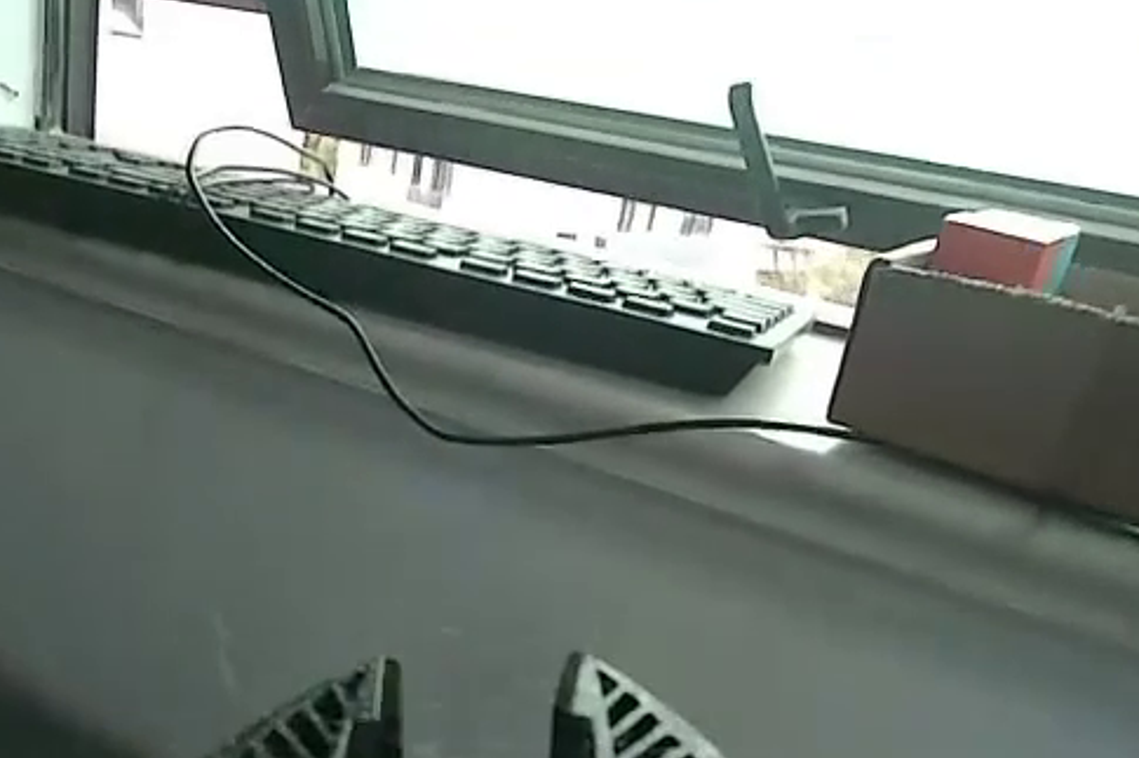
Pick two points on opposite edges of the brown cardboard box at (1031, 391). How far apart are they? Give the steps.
Real size: about 5.0 cm
Edge pixels: (1007, 481), (1058, 296)
Size in the image = sqrt((1058 - 1007)^2 + (481 - 296)^2) = 192 px
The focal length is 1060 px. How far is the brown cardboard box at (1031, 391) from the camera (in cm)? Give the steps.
Distance from the camera = focal length * real size / size in the image = 1060 * 5.0 / 192 = 27.6 cm
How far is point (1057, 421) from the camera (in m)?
0.27
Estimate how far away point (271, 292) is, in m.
0.39
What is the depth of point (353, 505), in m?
0.43
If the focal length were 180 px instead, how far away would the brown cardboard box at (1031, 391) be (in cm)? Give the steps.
Distance from the camera = focal length * real size / size in the image = 180 * 5.0 / 192 = 4.7 cm
